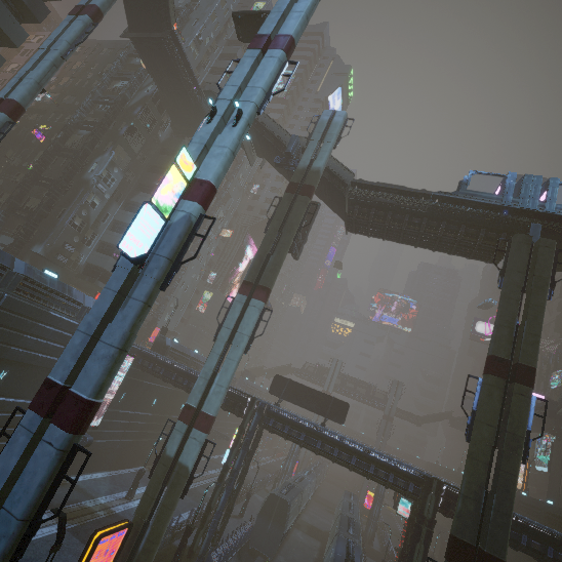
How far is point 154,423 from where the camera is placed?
3653 cm

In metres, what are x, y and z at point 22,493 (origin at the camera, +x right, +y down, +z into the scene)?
(-7.77, 6.37, 9.36)

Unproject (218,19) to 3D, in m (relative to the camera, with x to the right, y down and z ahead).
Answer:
(-8.52, -35.19, 45.07)

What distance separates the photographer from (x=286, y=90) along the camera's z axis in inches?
3055

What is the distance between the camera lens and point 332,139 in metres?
27.3

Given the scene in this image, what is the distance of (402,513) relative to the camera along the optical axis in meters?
29.0

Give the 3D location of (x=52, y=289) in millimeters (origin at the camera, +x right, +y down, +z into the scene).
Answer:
(-15708, 609, 21938)

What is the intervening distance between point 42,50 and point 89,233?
63.9 ft

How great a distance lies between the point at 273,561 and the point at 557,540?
23449mm

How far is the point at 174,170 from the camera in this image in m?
12.1

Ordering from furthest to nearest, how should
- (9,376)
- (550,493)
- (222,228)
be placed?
1. (222,228)
2. (550,493)
3. (9,376)

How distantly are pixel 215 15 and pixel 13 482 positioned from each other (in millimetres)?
54128

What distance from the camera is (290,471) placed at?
50.6 metres

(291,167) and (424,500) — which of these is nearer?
(424,500)

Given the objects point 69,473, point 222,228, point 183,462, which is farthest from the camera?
point 222,228

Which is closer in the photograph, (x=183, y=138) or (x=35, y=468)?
(x=35, y=468)

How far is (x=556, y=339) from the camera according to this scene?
73493 mm

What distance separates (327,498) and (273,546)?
45228mm

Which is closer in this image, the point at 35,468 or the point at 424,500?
the point at 35,468

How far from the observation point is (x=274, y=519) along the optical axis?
29.5 meters

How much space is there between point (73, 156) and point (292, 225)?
1026 inches

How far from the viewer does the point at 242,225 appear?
227 ft

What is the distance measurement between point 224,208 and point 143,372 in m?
37.6
